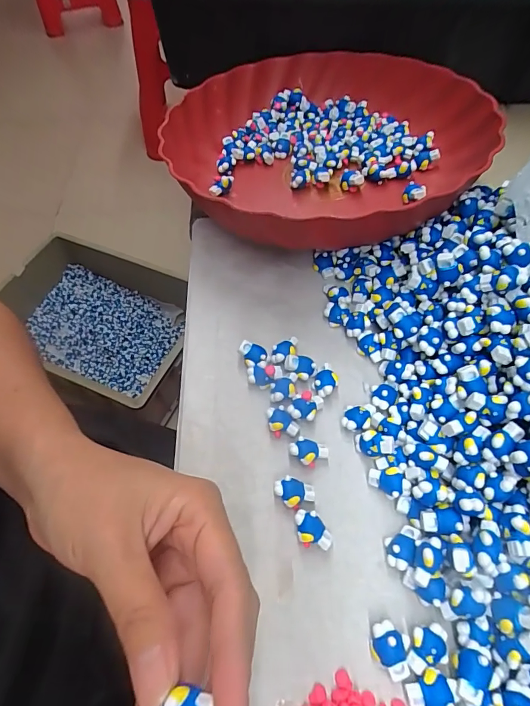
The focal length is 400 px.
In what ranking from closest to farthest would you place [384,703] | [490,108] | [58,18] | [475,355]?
[384,703], [475,355], [490,108], [58,18]

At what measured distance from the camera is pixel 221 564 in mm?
147

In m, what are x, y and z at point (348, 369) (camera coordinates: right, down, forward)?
(0.055, 0.011, 0.263)

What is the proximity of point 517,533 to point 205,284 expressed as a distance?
0.241 meters

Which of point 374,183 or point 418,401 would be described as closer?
point 418,401

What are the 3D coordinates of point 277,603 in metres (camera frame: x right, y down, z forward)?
(0.006, 0.123, 0.198)

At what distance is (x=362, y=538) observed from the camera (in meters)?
0.211

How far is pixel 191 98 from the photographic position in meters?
0.345

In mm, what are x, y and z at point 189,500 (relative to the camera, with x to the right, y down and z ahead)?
(-30, 60, 163)

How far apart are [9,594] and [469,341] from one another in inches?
11.87

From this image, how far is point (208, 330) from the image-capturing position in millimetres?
281

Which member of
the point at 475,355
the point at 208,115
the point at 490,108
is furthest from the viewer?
the point at 208,115

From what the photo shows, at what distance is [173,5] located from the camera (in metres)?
0.345

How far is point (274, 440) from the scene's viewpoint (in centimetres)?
24.0

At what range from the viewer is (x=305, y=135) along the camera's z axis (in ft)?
1.178

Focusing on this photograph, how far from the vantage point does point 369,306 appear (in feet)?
0.894

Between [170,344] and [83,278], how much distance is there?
33.7 cm

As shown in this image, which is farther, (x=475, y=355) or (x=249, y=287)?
(x=249, y=287)

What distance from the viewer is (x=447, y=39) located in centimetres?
36.7

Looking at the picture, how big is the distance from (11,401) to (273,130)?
0.307m

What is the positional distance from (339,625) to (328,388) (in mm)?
121

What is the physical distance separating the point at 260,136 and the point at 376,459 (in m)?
0.295
